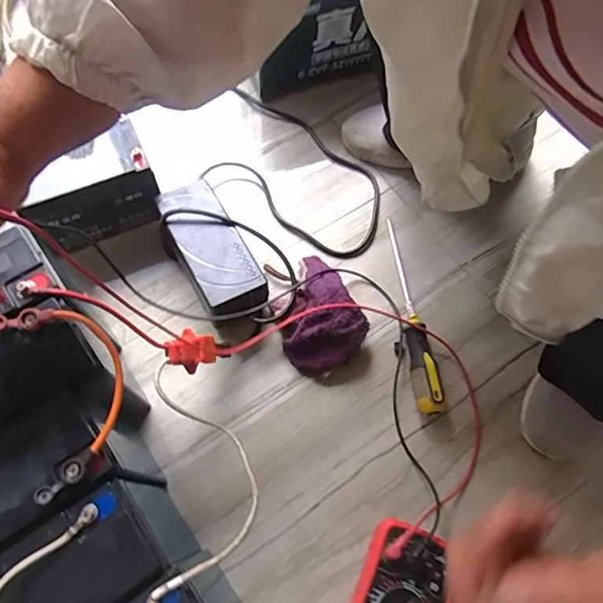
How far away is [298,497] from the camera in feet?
1.636

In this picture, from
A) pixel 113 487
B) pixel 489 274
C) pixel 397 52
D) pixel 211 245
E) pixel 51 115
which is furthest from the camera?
pixel 489 274

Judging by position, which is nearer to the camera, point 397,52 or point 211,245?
point 397,52

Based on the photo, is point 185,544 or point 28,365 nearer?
point 28,365

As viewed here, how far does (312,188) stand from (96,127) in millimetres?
366

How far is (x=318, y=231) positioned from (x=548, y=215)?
41.0 centimetres

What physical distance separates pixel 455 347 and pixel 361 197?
233mm

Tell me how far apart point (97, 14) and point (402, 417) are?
1.469 feet

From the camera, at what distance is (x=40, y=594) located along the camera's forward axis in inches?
12.20

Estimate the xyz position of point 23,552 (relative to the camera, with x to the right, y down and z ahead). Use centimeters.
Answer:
(-19.0, 17.2, 31.8)

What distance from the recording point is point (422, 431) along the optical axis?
530 millimetres

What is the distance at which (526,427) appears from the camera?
52.5 cm

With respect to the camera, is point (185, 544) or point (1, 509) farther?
point (185, 544)

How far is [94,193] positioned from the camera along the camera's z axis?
0.531 metres

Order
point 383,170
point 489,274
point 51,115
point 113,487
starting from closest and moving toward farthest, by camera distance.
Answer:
1. point 51,115
2. point 113,487
3. point 489,274
4. point 383,170

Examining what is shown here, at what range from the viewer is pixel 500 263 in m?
0.619

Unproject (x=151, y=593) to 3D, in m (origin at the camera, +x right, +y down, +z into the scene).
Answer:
(-0.100, 0.196, 0.311)

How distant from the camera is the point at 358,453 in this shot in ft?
1.703

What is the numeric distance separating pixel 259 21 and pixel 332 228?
1.075 feet

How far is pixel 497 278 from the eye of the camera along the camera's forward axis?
607 mm

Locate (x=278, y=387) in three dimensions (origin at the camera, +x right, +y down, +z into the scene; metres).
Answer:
(-0.025, 0.099, 0.544)

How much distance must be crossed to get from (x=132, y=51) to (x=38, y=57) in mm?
52

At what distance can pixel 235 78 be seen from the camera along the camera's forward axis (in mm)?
345
